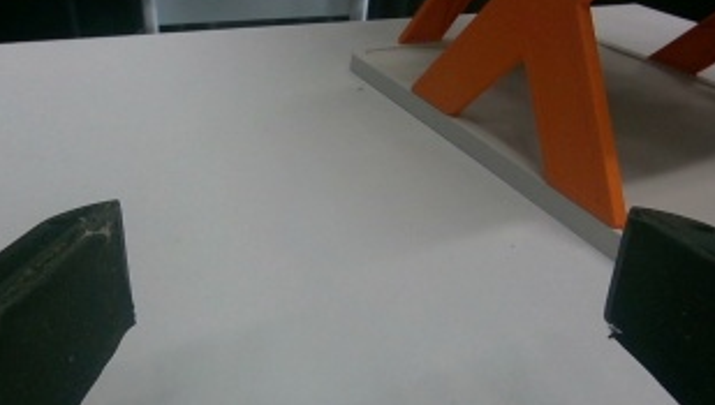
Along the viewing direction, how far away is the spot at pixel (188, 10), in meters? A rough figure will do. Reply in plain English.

The estimated depth of the spot at pixel (188, 10) from the camera is 1.39 m.

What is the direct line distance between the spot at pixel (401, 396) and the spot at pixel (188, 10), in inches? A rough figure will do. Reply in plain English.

Going straight from the spot at pixel (401, 396) to the spot at pixel (188, 10) covers 58 in.

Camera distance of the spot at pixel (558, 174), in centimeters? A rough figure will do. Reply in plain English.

The distance between the lens and the spot at pixel (558, 174) is 23 cm.

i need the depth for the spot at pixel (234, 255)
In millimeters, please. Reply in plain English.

The spot at pixel (234, 255) appears at a camera distance of 190 mm.

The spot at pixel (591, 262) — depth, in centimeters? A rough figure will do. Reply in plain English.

The range from the camera to the spot at pixel (591, 262) is 21 cm.

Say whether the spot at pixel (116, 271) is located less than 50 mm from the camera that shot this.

No.

